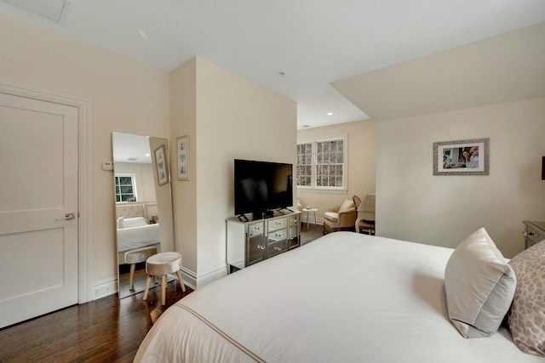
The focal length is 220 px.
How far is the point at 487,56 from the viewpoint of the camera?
96.4 inches

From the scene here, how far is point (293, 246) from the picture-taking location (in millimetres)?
3633

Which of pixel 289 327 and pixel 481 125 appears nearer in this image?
pixel 289 327

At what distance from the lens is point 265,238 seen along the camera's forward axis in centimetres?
306

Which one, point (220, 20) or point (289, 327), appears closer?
point (289, 327)

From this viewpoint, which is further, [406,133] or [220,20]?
[406,133]

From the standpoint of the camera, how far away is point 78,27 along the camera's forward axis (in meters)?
2.12

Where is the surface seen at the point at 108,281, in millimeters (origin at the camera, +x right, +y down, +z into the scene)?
(-1821, 1116, 2477)

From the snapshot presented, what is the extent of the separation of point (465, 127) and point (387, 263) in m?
2.91

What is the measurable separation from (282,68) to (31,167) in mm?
2858

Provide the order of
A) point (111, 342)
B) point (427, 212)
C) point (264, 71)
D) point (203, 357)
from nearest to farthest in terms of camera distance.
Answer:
point (203, 357) < point (111, 342) < point (264, 71) < point (427, 212)

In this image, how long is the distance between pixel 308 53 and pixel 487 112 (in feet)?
8.85

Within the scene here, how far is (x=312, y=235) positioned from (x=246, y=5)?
4328 millimetres

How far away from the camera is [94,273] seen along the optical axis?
94.5 inches

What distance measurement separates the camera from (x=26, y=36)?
2031 mm

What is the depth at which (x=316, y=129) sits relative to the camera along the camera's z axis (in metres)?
6.43

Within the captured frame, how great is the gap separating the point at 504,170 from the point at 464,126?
0.78m

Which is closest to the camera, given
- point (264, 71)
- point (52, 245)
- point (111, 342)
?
point (111, 342)

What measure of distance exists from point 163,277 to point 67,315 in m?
0.88

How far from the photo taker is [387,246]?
206 centimetres

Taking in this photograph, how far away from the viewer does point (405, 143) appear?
149 inches

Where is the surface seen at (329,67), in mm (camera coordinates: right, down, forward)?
(743, -1475, 2883)

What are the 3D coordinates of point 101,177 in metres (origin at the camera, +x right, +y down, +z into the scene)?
(-1.89, -0.05, 2.47)
